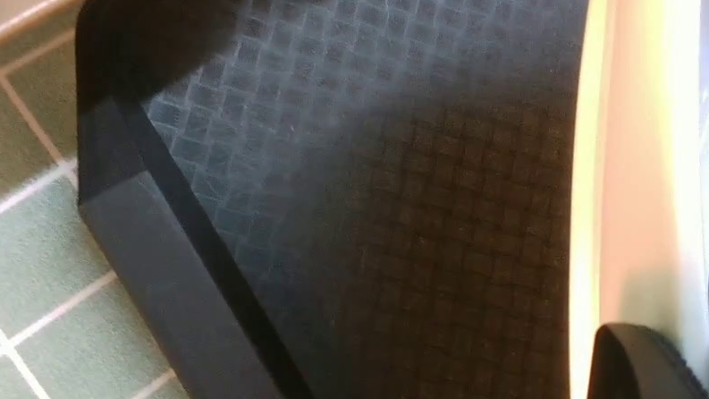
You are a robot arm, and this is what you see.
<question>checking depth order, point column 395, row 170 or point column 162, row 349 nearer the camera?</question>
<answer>Point column 162, row 349.</answer>
